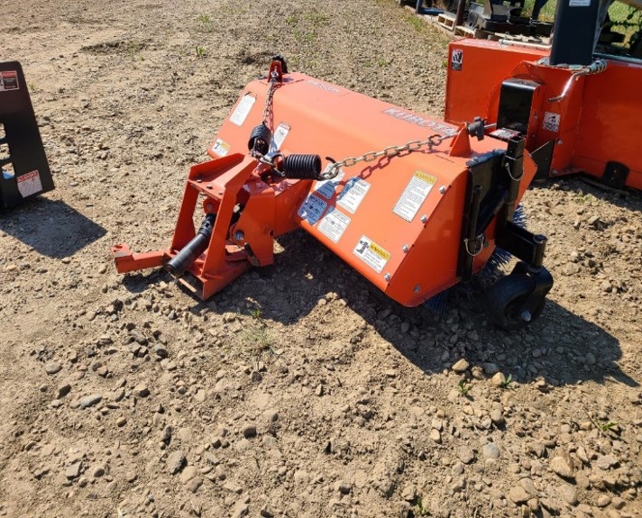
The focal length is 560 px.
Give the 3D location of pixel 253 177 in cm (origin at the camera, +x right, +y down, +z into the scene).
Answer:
(-39, -47, 321)

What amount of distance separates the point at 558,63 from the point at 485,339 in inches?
96.0

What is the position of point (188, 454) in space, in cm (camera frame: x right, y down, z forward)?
(-57, 85, 242)

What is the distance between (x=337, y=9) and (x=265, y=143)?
32.2 feet

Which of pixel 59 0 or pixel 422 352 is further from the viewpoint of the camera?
pixel 59 0

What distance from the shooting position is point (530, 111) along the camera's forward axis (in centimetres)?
435

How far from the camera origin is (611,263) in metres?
3.69

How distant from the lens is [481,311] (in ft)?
10.4

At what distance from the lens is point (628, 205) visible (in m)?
4.31

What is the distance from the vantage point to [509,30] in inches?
289

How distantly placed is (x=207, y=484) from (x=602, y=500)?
161 centimetres

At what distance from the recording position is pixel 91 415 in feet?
8.50

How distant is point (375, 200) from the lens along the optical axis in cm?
294

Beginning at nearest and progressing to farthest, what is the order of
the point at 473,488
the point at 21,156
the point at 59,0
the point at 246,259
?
the point at 473,488
the point at 246,259
the point at 21,156
the point at 59,0

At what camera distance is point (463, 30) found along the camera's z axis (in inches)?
363

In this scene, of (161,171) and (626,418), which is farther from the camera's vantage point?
(161,171)

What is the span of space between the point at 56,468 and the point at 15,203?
8.59 feet

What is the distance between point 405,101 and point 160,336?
466 centimetres

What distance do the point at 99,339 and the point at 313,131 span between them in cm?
175

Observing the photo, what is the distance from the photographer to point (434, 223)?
268 centimetres

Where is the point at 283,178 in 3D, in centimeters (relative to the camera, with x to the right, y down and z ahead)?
(-22, -47, 327)

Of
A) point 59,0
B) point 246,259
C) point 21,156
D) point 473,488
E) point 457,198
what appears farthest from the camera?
point 59,0

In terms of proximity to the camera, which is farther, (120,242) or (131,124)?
(131,124)
